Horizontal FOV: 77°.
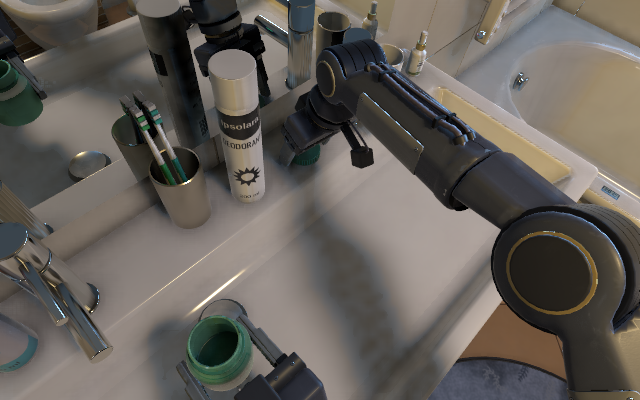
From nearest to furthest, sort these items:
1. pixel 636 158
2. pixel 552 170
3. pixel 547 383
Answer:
pixel 552 170
pixel 547 383
pixel 636 158

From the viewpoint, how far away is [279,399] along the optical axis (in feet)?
1.166

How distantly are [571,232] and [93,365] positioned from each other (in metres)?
0.566

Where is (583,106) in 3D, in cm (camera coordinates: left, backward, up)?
(-106.8, -162.7, 37.9)

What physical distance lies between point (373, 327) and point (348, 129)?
0.298m

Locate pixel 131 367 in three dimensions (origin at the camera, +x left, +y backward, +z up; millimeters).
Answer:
(259, -551, -230)

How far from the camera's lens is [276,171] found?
679 millimetres

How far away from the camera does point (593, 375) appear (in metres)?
0.268

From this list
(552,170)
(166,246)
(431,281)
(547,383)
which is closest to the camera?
(166,246)

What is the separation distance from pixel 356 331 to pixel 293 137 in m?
0.303

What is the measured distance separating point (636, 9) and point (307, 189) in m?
1.534

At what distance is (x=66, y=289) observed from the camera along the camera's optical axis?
45.2 cm

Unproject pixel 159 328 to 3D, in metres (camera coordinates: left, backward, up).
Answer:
(0.230, -0.576, -0.185)

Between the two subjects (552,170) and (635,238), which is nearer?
(635,238)

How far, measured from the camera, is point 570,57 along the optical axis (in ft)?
4.996

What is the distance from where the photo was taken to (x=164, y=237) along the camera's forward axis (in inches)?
23.45

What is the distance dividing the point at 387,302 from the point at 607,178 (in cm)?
153.2

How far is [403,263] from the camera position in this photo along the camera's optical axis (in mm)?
671

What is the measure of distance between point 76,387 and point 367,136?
0.585 metres

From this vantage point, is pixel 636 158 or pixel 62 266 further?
pixel 636 158

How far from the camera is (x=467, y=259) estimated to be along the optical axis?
0.684 m

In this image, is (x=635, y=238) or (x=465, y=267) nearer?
(x=635, y=238)

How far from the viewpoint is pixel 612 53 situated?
148.3 centimetres
